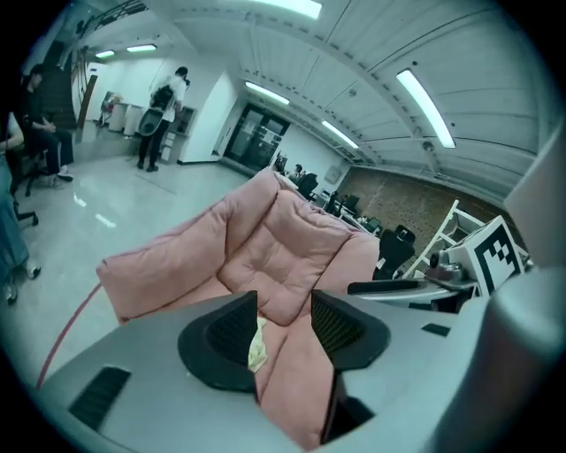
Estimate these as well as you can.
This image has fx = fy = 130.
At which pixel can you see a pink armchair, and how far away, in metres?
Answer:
(274, 257), 0.5 meters
